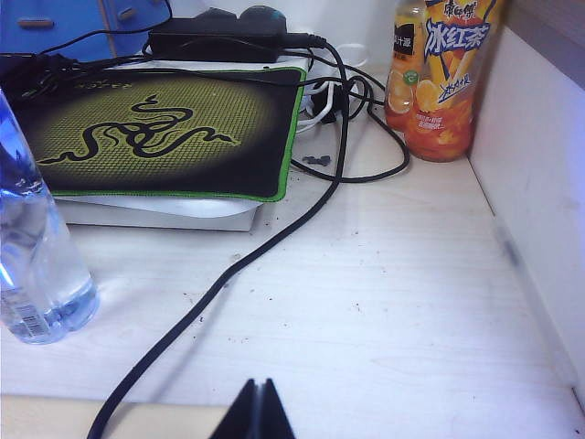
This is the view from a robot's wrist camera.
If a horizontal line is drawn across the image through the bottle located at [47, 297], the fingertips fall below it.
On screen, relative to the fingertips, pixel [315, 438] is lower.
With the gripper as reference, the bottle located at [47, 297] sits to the left.
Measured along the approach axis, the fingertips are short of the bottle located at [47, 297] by 11.9 cm.
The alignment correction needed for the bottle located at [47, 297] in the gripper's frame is 13.9 cm left and 8.5 cm down.
